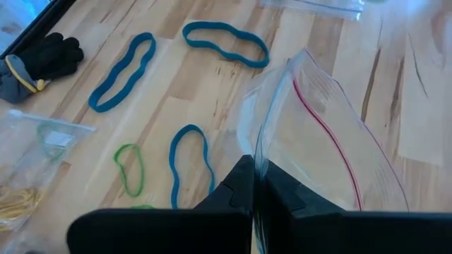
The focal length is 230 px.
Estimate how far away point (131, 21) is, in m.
0.433
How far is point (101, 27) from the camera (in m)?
0.437
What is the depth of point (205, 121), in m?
0.315
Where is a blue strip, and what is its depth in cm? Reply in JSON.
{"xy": [143, 37], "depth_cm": 40.1}
